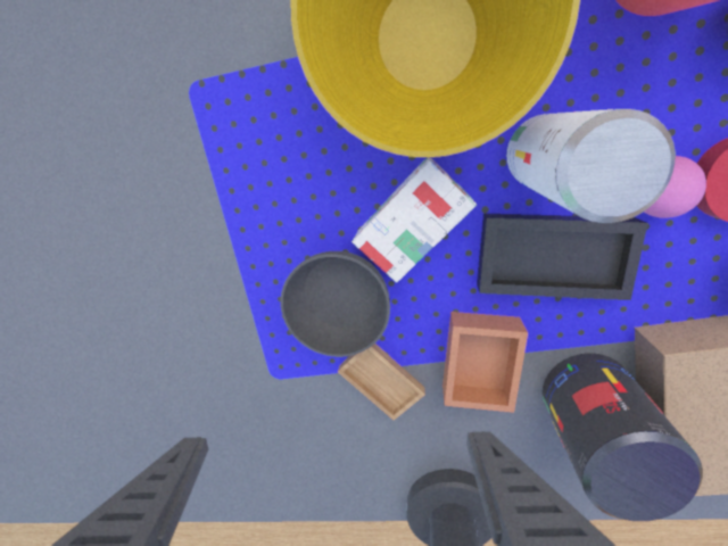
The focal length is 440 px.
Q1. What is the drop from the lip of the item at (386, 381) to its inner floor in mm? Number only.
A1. 8

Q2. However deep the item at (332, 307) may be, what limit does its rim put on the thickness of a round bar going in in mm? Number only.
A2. 84

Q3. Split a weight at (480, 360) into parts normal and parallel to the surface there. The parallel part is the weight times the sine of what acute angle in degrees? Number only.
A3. 0

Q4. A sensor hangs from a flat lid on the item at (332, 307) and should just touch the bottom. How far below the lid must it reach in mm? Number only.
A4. 31

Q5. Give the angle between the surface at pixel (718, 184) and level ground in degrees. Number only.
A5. 0

